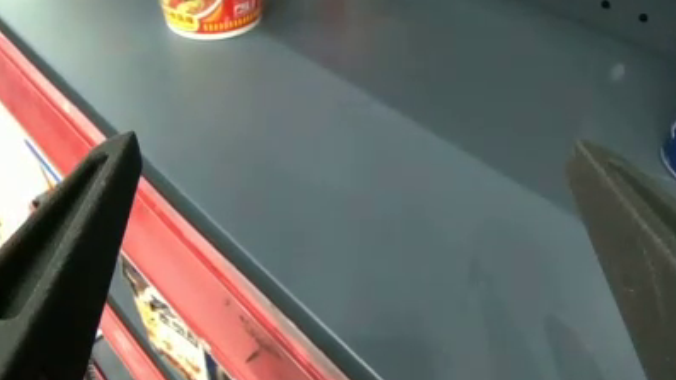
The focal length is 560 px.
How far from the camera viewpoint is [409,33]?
0.388m

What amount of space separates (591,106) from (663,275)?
267 millimetres

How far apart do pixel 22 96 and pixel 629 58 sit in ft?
1.325

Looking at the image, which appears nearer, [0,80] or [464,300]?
[464,300]

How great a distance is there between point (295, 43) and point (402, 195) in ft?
0.494

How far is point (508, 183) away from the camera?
29.0 cm

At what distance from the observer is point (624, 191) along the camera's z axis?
0.341ft

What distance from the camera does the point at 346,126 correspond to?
1.046ft

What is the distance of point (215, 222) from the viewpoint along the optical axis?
270 millimetres

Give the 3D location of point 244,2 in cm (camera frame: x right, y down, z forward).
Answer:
(-6.5, -12.9, 37.4)

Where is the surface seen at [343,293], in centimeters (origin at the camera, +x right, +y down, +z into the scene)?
(0.2, 4.6, 24.8)

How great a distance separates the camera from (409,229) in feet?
0.889

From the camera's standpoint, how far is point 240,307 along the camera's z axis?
0.811ft

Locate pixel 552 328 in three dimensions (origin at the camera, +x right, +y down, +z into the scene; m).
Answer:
(0.090, 0.058, 0.239)

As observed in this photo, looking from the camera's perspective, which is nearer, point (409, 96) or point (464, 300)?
point (464, 300)

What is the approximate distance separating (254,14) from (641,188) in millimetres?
331

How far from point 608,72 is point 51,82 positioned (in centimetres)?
35.7

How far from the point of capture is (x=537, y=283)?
0.828ft

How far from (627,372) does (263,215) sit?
0.560ft

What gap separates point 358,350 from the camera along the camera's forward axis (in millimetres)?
232

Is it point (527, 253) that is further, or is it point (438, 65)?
point (438, 65)
